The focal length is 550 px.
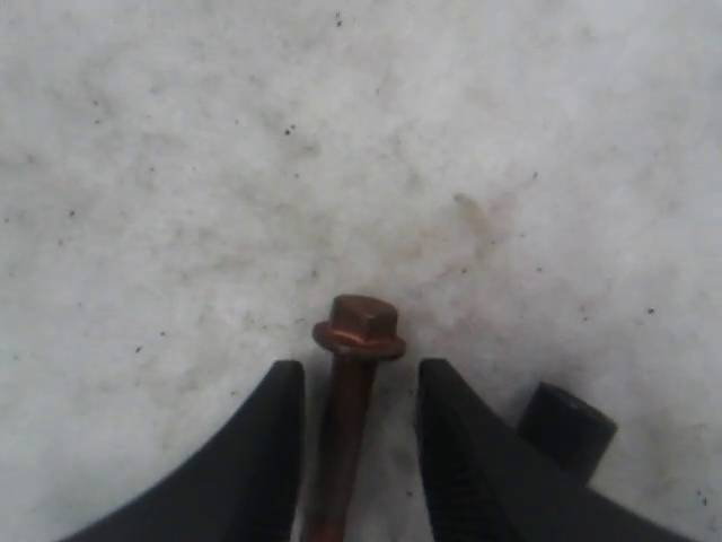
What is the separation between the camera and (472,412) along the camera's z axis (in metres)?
0.092

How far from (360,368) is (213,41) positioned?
7.8 centimetres

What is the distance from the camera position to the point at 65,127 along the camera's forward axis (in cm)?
12.3

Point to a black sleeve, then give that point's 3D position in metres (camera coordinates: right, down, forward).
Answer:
[566,427], at (0.042, 0.038, 0.115)

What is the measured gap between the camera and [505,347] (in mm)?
129

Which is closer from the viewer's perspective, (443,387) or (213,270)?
(443,387)

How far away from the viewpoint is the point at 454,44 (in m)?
0.124

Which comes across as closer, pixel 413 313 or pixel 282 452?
pixel 282 452

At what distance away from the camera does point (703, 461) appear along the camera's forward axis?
5.17 inches

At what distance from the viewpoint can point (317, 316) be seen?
0.417 feet

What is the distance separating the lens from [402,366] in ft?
0.421

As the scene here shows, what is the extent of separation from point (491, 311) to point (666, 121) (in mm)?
58

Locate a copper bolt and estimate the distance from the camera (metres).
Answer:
[348, 419], 0.118 metres

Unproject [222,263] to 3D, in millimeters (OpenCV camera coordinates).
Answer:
(-32, 4, 126)

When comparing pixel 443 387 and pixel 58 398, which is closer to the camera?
pixel 443 387

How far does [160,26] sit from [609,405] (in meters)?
0.133

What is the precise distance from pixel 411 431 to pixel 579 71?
0.297 feet

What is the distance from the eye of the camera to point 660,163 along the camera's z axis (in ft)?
0.417

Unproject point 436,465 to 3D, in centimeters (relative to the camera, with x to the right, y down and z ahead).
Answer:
(1.3, 4.0, 10.0)
